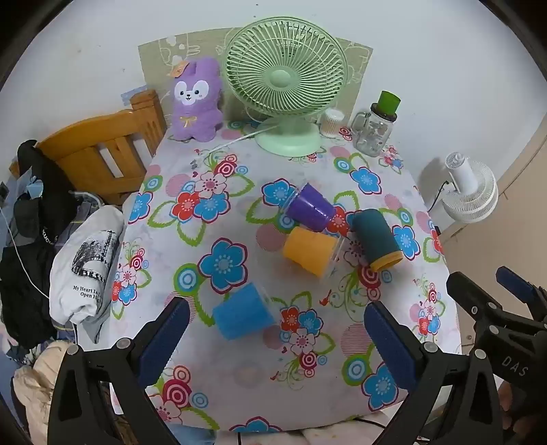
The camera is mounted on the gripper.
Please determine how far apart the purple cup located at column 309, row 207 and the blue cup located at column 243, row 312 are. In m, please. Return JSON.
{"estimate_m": 0.196}
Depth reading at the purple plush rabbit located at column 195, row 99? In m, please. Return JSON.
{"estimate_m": 0.387}
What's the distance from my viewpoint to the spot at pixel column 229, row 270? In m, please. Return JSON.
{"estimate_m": 0.339}
